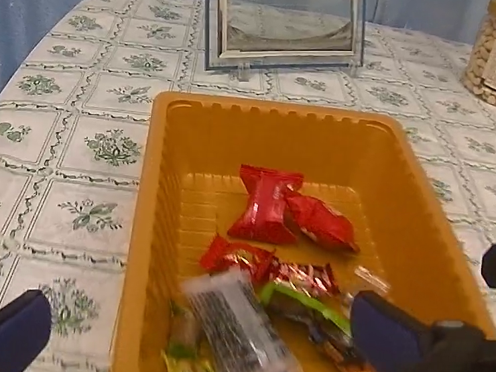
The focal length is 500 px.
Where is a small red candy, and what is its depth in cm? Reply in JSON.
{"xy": [332, 230], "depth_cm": 35.3}
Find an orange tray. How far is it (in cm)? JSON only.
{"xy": [354, 160], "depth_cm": 42.2}
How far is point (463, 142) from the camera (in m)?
0.513
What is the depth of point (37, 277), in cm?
32.4
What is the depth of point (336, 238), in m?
0.353
